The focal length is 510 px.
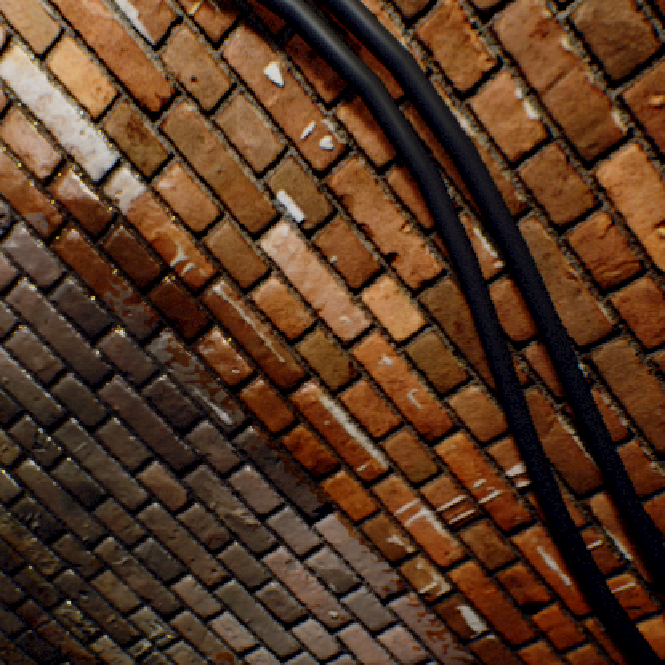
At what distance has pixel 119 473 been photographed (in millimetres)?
1272

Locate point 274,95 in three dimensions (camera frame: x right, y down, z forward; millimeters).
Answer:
(-121, -457, 1051)

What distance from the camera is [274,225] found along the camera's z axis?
112 cm

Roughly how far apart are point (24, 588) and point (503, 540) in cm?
136

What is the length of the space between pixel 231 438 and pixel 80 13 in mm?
953

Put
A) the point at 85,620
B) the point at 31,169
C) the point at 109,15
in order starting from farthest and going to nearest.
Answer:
1. the point at 85,620
2. the point at 31,169
3. the point at 109,15

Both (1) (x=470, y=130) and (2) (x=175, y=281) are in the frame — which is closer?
(1) (x=470, y=130)

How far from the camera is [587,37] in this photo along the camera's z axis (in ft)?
3.21

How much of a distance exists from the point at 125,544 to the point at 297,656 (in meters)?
0.60

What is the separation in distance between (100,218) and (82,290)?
0.17m

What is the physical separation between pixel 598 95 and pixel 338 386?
2.35ft

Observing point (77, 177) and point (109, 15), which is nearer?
point (109, 15)

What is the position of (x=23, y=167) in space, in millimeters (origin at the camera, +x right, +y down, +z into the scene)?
(-689, -364, 1099)

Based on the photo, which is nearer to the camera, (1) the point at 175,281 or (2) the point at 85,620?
(1) the point at 175,281

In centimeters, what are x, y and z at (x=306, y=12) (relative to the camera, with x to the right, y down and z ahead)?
(-5, -55, 95)

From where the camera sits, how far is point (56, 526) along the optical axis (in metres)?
1.31

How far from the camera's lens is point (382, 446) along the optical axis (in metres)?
1.24

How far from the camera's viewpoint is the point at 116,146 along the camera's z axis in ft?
3.56

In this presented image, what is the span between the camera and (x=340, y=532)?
4.29 feet

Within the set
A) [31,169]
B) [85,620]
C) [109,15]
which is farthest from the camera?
[85,620]

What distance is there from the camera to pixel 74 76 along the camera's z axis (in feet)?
3.46

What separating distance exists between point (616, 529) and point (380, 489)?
55cm

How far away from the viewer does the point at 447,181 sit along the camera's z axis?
1.08m
